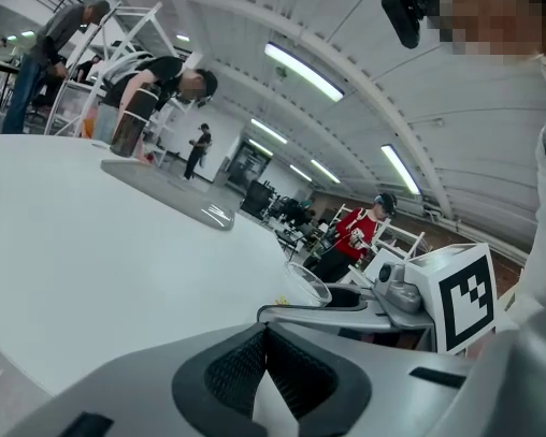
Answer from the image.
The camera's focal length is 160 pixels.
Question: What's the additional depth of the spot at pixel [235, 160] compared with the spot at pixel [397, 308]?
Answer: about 4.97 m

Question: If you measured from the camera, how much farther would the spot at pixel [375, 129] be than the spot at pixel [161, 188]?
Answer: about 2.19 m

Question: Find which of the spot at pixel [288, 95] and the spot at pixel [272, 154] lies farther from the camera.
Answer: the spot at pixel [272, 154]

